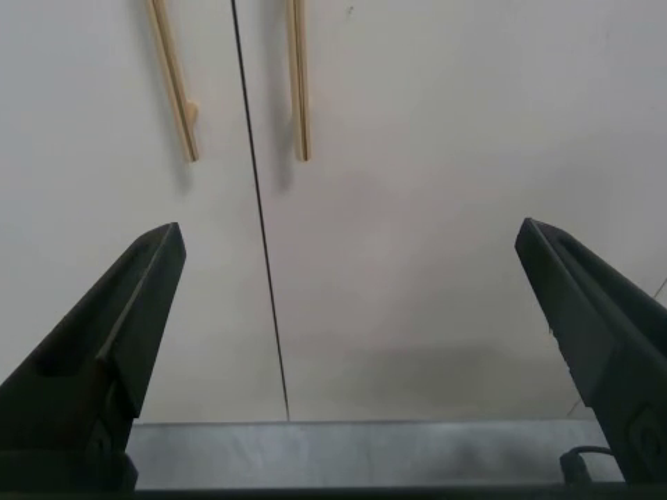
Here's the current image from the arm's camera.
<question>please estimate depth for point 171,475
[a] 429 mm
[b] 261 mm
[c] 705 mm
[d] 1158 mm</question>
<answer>[c]</answer>
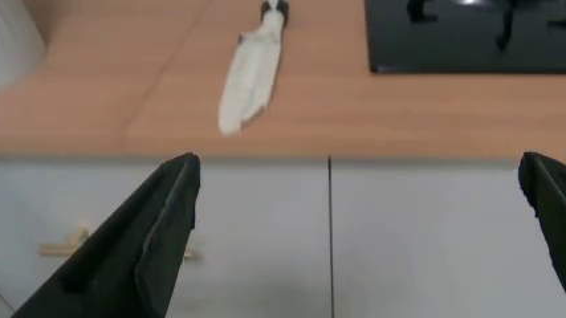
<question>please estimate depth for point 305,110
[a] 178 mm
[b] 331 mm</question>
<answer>[b]</answer>
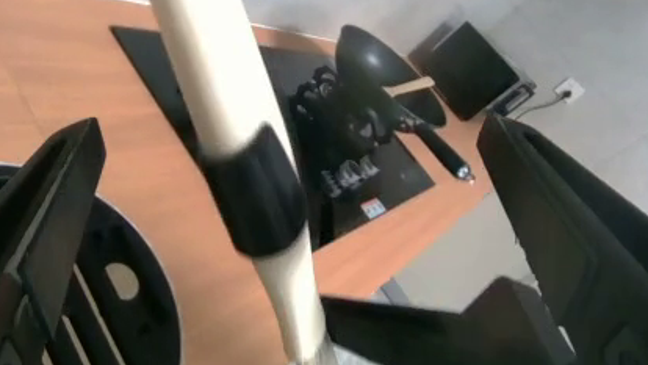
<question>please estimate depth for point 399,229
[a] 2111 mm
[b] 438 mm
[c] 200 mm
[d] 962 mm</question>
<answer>[d]</answer>
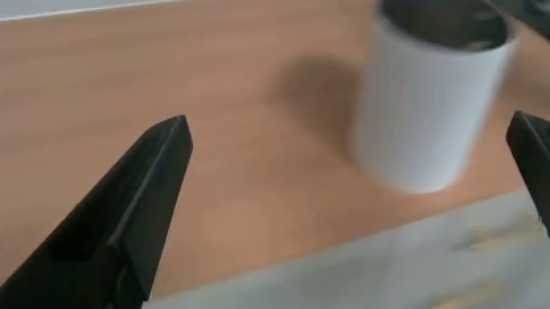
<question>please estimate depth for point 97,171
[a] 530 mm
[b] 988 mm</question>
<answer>[a]</answer>
